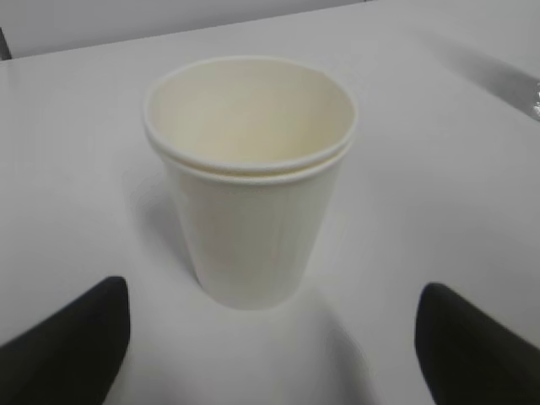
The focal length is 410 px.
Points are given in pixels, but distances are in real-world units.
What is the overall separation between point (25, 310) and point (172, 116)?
0.099 metres

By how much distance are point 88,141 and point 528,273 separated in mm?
249

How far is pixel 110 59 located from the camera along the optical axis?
0.354m

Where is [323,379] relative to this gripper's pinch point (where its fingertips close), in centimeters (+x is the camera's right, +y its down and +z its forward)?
(1.7, 3.6, 2.8)

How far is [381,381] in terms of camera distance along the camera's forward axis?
14.8 cm

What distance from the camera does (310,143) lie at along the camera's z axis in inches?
6.51

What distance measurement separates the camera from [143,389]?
0.471 ft

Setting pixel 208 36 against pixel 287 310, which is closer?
pixel 287 310

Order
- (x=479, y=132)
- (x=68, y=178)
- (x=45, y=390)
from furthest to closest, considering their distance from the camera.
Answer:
(x=479, y=132) > (x=68, y=178) > (x=45, y=390)

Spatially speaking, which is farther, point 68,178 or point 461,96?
point 461,96

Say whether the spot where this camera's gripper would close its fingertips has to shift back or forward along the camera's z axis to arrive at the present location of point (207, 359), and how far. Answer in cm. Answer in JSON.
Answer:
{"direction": "forward", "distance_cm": 3.2}

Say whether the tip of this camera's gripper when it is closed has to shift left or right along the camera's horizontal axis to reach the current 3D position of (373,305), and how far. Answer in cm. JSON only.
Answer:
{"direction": "right", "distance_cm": 4.1}

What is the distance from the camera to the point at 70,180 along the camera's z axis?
230 millimetres

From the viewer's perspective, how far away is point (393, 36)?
418 mm

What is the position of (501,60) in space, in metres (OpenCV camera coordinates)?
(0.210, -0.116, 0.380)

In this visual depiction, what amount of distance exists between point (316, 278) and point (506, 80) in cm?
27.3

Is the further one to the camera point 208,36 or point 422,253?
point 208,36

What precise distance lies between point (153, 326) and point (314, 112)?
104 millimetres

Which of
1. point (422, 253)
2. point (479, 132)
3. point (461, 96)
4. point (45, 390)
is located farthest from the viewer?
point (461, 96)

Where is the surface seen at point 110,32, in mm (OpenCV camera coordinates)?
(-151, -148, 396)

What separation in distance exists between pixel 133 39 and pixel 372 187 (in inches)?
11.82

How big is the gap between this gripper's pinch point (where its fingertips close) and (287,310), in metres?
0.052

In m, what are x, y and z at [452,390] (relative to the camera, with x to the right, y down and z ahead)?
(0.044, 0.048, 0.100)

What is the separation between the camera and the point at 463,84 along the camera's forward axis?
1.112ft

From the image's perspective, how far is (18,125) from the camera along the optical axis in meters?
0.270

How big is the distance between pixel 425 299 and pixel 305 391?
59mm

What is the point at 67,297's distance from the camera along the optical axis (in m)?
0.171
